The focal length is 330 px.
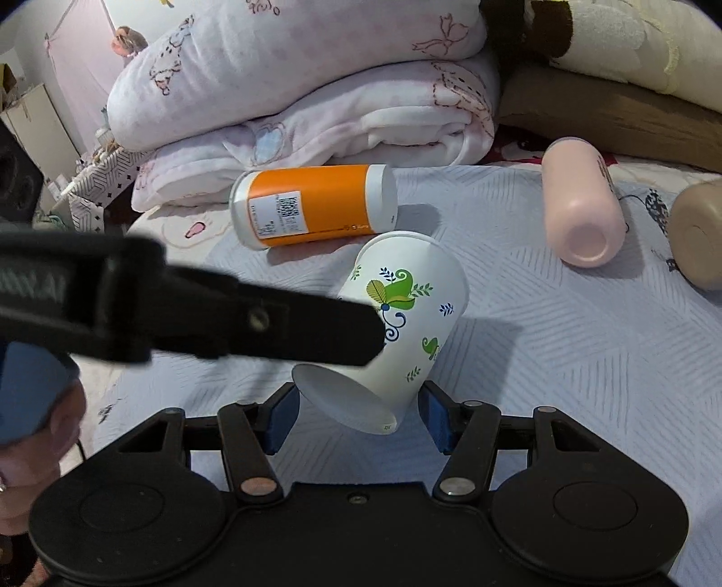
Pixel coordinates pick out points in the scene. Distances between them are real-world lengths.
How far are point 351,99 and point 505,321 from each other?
286mm

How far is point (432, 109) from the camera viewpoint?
0.948ft

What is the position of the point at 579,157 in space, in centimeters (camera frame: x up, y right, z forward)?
(11.9, 16.8, 19.3)

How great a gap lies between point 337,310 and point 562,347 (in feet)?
0.507

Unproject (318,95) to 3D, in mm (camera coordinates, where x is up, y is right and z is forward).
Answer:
(263, -46, 343)

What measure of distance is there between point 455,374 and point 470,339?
2.6 centimetres

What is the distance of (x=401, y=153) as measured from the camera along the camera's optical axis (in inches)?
13.67

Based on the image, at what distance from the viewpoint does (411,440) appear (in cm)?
16.7

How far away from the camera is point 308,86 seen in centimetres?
33.8

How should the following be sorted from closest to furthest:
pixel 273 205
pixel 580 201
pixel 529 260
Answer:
pixel 580 201 → pixel 529 260 → pixel 273 205

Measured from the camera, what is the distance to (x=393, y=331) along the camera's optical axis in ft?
0.400

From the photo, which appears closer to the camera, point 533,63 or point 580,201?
point 580,201

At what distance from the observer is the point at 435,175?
31.9 centimetres

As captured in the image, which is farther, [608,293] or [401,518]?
[608,293]

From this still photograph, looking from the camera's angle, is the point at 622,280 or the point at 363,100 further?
the point at 363,100

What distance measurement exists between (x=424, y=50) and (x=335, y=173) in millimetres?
195

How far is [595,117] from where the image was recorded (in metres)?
0.280

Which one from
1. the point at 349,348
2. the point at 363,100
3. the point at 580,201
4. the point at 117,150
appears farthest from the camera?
the point at 117,150

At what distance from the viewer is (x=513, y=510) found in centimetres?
4.9

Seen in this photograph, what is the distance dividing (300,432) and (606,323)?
0.200 metres

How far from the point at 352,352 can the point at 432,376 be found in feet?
0.371

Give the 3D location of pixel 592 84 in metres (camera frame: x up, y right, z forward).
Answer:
(0.284, 0.291, 0.264)

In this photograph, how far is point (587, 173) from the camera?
180 millimetres
